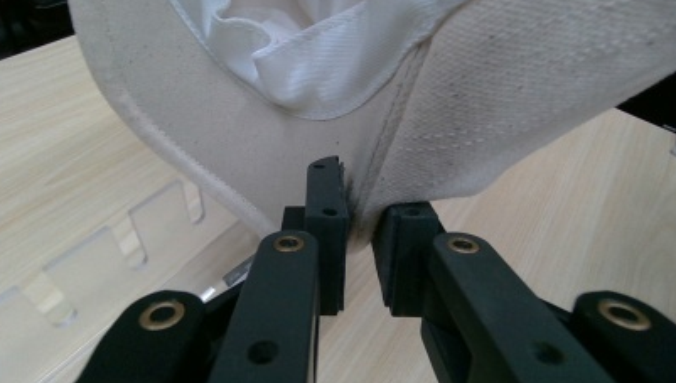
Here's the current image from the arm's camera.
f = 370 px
[request] How far does the cream canvas bag near (496, 97) lie from the point of view of this shot? Report lengths in centimeters. Number only.
[reply] 7.4
[request] I need the actual distance from the cream canvas bag near (496, 97) to pixel (263, 189), not the on-screen one. Report lengths in centimeters. Number only.
[reply] 10.8
[request] In this picture, how far from the camera is pixel (59, 265)? Report lengths in centimeters. Number only.
[reply] 15.1
[request] Not the pixel distance, the real one: how far is pixel (626, 117) from pixel (7, 296)? Report lengths in centimeters. Number only.
[reply] 50.2
[request] Determine the distance from pixel (59, 265) to pixel (397, 157). Report lengths in centimeters. Number only.
[reply] 15.1
